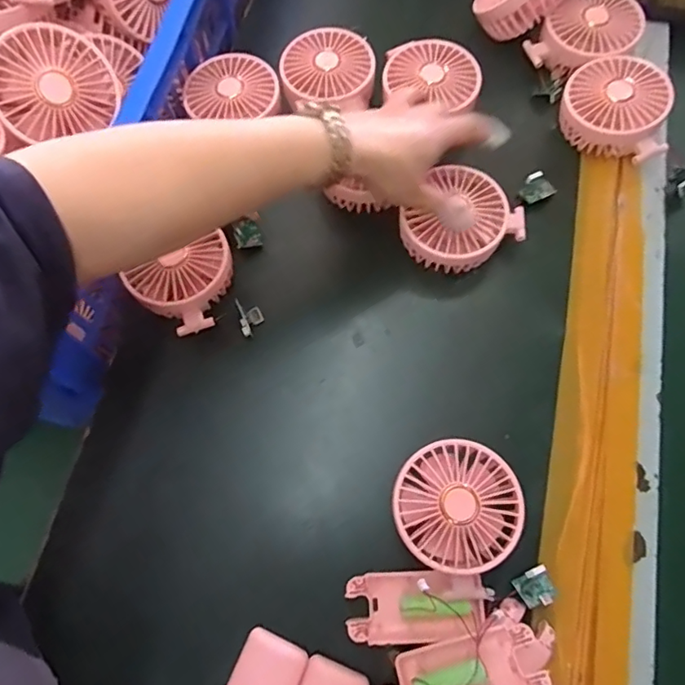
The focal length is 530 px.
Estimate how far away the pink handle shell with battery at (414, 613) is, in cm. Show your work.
Edges: (346, 621), (484, 615)
True size: about 9.8 cm
Size in pixels = sqrt((484 - 346)^2 + (621 - 615)^2) = 138 px
Distance = focal length * true size / size in pixels = 530 * 9.8 / 138 = 37.6 cm
